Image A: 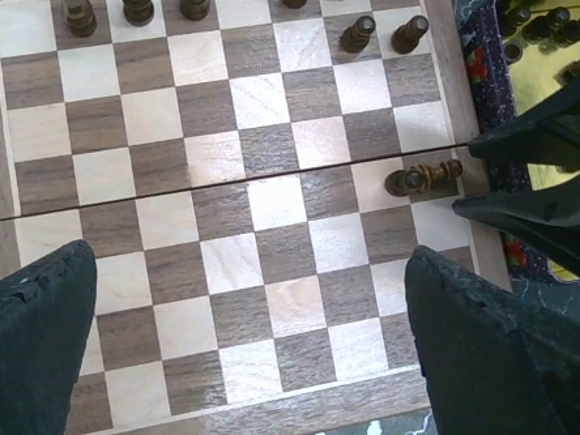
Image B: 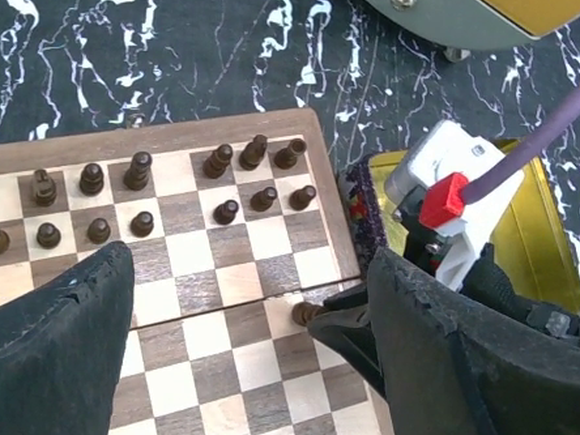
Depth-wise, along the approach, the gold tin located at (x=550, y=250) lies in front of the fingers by 7.4 inches.
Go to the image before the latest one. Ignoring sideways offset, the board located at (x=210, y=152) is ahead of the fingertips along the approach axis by 5.4 inches.
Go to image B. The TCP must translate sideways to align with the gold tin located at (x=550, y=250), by 10.0 inches right.
